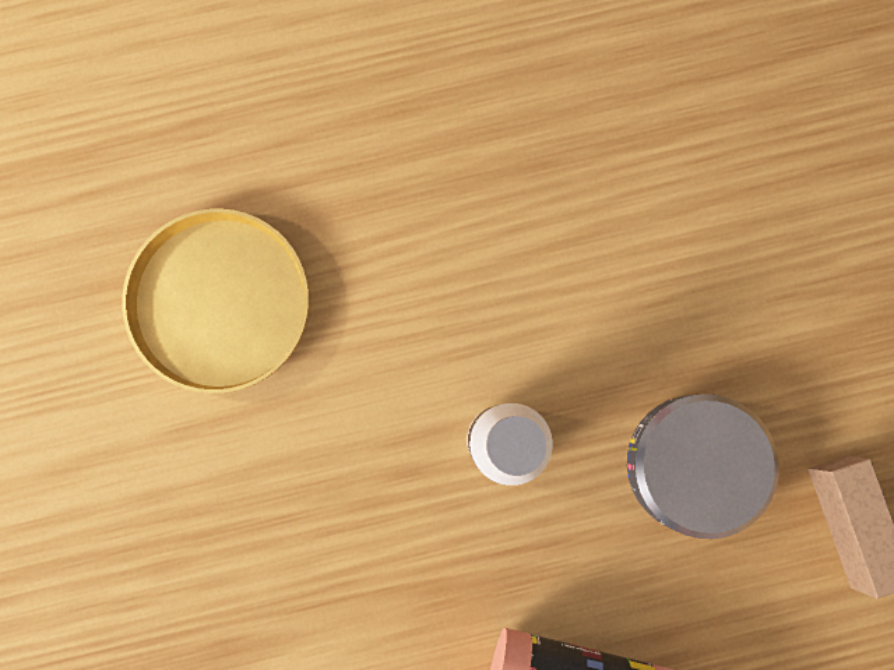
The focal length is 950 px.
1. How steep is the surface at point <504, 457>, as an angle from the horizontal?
0 degrees.
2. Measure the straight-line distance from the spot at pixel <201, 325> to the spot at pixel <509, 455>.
227 millimeters.
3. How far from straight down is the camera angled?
5 degrees.
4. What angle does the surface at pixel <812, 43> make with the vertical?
90 degrees.
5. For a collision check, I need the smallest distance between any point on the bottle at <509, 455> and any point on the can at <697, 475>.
55 millimeters.
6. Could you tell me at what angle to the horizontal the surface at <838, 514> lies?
89 degrees.
